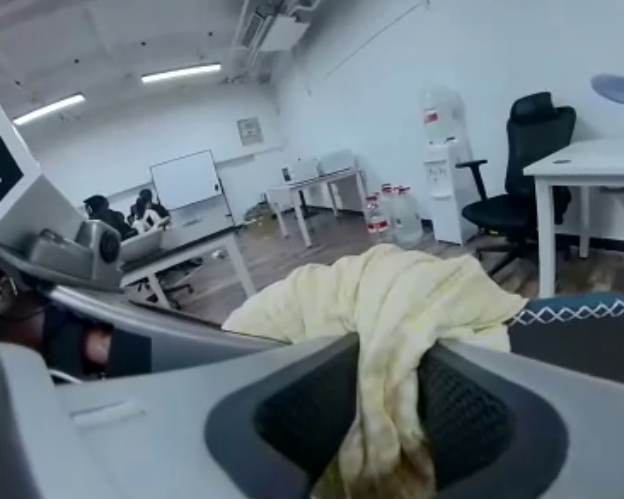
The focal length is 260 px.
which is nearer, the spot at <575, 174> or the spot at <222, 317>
the spot at <575, 174>
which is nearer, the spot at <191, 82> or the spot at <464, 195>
the spot at <464, 195>
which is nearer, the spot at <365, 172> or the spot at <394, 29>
the spot at <394, 29>
